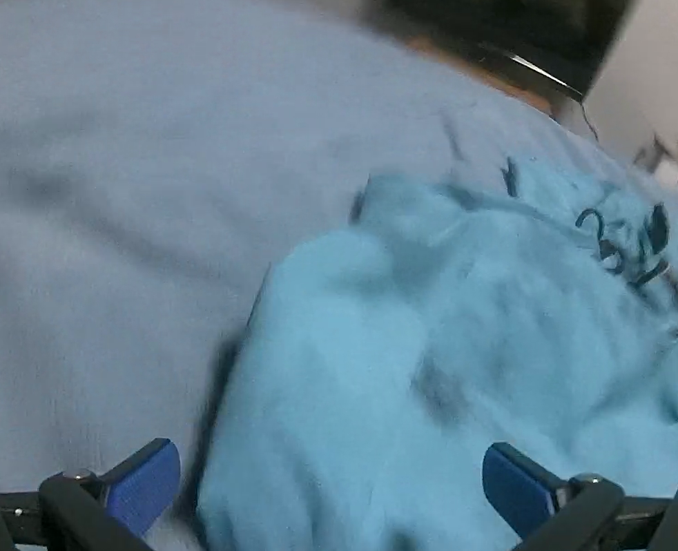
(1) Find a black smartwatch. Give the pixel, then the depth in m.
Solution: no black smartwatch visible
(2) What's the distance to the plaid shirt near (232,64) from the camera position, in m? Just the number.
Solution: plaid shirt not visible
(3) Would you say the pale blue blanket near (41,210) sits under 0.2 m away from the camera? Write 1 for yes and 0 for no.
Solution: 0
